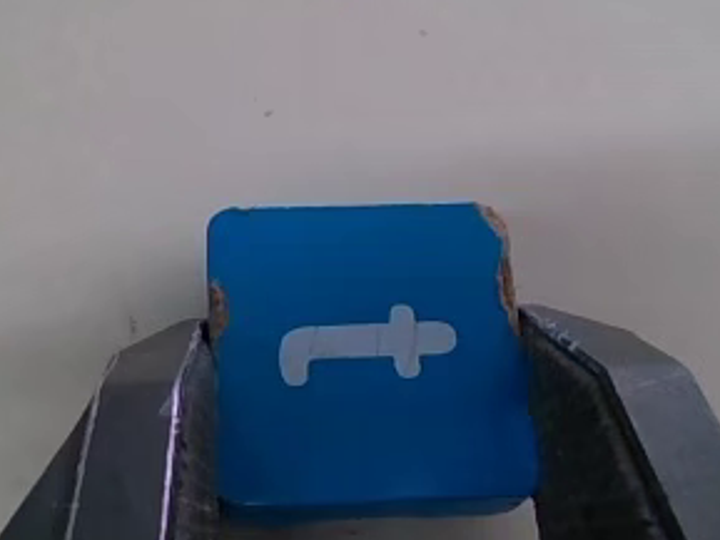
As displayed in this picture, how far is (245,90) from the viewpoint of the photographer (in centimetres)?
13.1

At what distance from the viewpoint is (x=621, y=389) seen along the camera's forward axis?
0.08 m

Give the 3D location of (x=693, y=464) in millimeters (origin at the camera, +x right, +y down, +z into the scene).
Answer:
(23, 13, 69)

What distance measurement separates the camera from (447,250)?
0.340ft

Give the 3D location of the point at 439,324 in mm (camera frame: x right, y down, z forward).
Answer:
(8, 6, 100)

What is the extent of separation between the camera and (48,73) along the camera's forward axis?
0.415 feet

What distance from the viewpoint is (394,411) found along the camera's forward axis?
0.10 metres

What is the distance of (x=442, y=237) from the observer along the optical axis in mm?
104

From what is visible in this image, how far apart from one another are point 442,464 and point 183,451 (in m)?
0.03

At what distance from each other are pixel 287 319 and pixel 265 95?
0.142 feet

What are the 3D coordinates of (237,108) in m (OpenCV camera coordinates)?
(-0.016, -0.021, 0.129)

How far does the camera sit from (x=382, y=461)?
0.303 feet

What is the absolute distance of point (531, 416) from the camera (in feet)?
0.32

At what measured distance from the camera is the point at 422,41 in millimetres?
139

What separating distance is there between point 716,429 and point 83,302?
7.2 cm
